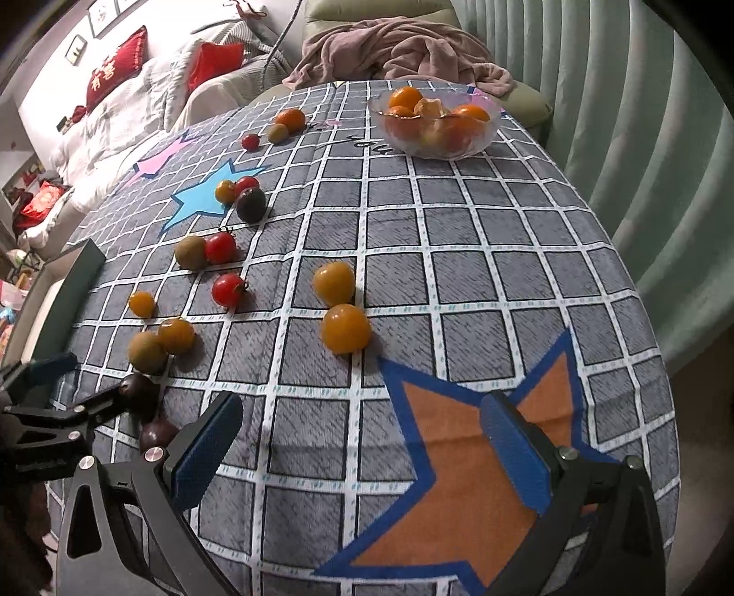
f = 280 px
- To get to the yellow-orange tomato seen at (345,325), must the grey grid-patterned cloth seen at (475,259) move right or left in the picture?
Options: left | right
- left
- If the fingers spread to 3.8 centimeters, is the yellow-orange tomato seen at (345,325) narrow enough for them?
Options: Yes | No
- Yes
